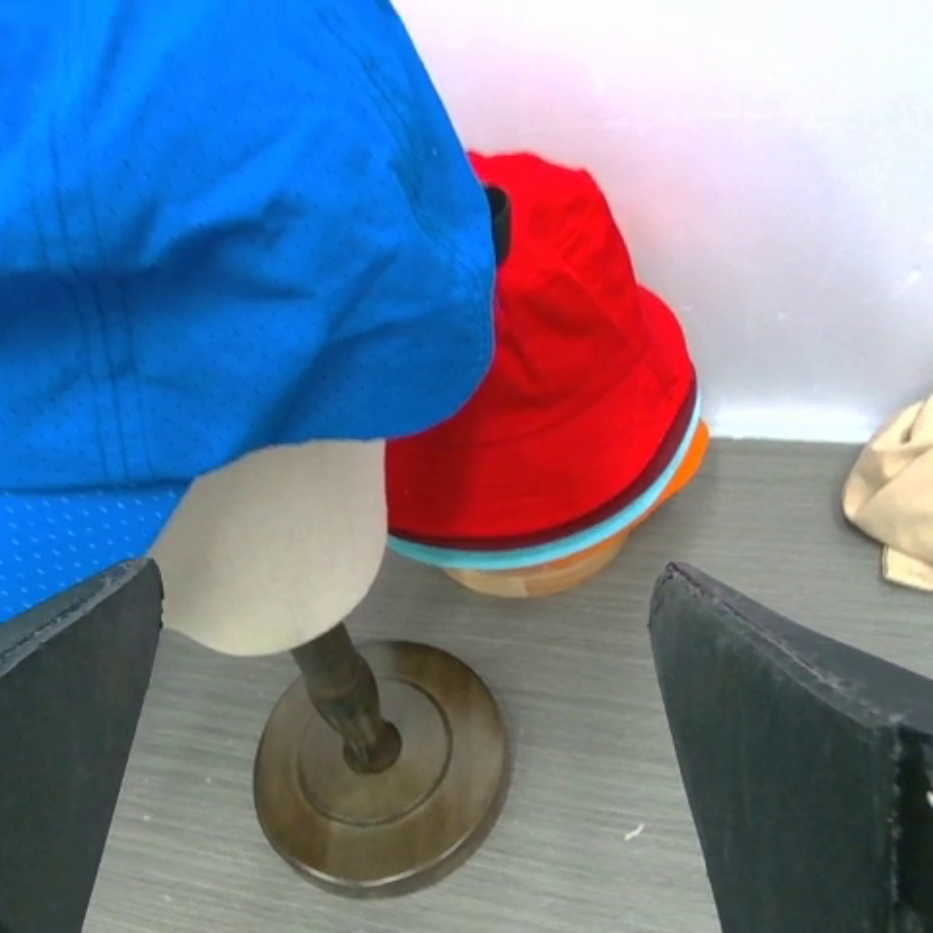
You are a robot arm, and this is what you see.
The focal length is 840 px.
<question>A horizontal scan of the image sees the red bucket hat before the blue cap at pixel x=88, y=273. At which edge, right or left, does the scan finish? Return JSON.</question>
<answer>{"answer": "left"}</answer>
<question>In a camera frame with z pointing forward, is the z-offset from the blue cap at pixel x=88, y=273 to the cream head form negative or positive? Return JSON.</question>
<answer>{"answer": "positive"}</answer>
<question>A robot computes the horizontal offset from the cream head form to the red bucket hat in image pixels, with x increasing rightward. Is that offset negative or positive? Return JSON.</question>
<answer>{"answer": "positive"}</answer>
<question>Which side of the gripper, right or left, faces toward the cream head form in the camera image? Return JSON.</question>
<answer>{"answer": "left"}</answer>
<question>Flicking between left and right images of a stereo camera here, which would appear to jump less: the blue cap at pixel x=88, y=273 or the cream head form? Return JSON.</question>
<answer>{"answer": "the cream head form"}</answer>
